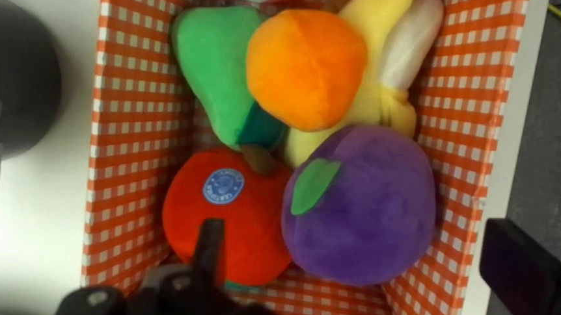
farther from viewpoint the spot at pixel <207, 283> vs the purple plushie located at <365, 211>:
purple plushie located at <365, 211>
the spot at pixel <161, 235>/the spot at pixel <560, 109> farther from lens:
spot at pixel <560, 109>
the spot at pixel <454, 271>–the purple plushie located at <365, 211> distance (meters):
0.063
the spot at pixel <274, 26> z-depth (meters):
0.209
